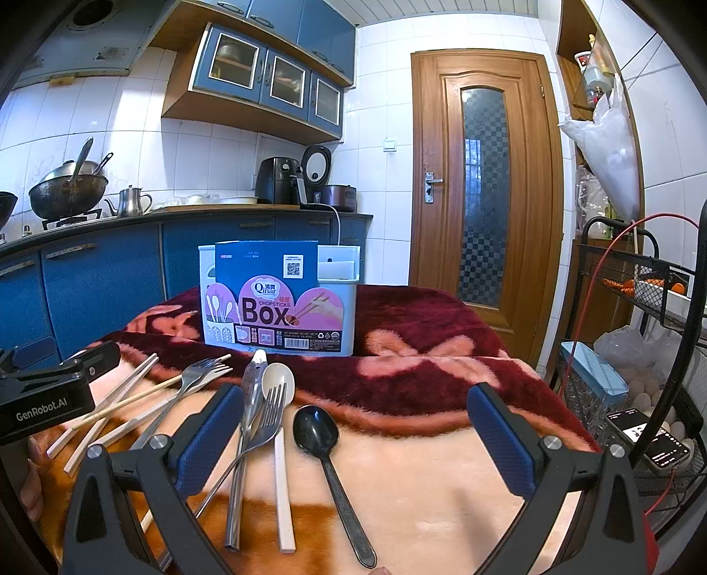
the spot at (360, 191) distance from lens - 160.8 cm
true distance the spot at (395, 529) to the spot at (298, 247) - 24.8 cm
the spot at (433, 91) distance from lens - 117.3 cm
